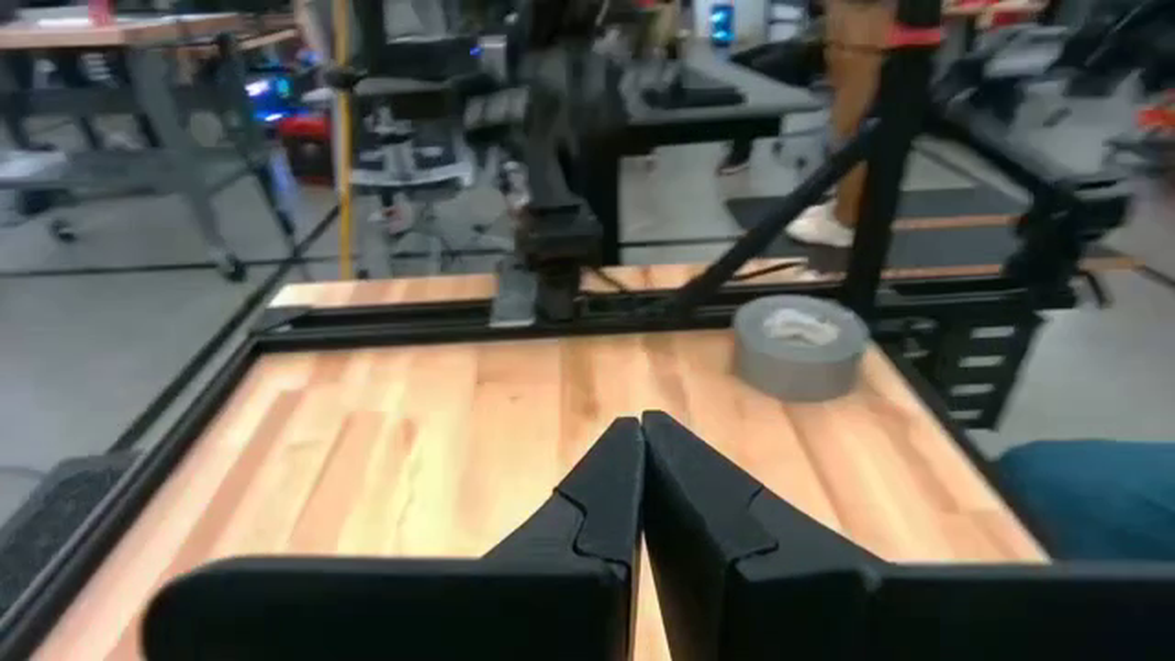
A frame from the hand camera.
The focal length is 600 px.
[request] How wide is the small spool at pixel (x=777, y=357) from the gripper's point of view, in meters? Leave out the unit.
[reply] 0.125
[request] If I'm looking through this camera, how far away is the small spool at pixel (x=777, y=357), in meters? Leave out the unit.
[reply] 0.593
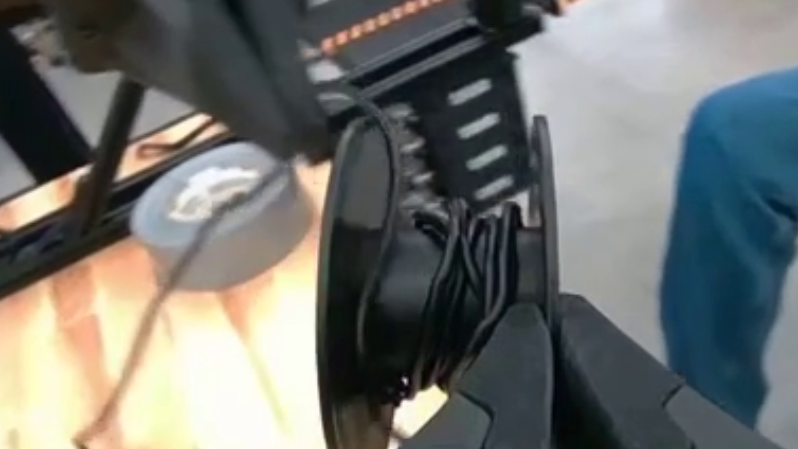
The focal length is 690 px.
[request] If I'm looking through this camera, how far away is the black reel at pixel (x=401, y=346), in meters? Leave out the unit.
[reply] 0.124
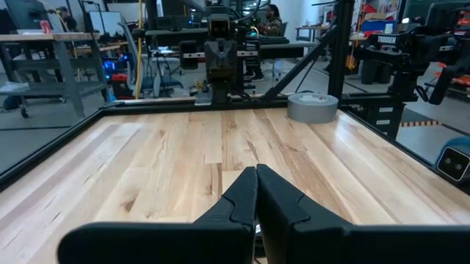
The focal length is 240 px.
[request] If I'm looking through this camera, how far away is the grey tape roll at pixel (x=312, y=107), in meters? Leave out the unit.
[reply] 0.616
